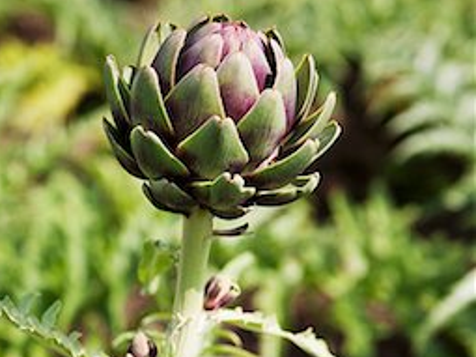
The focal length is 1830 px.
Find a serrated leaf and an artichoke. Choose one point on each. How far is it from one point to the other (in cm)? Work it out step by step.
Serrated leaf: at (277, 331), depth ≈ 77.6 cm
Artichoke: at (217, 118), depth ≈ 69.7 cm
Gap in the image plane ≈ 8.7 cm
Depth gap = 77.6 − 69.7 = 7.9 cm
Total distance = √(gap in the image plane² + depth gap²) = √(8.7² + 7.9²) = 11.8 cm
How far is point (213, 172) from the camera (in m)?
0.714
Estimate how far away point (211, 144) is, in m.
0.704
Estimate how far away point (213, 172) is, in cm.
71.4
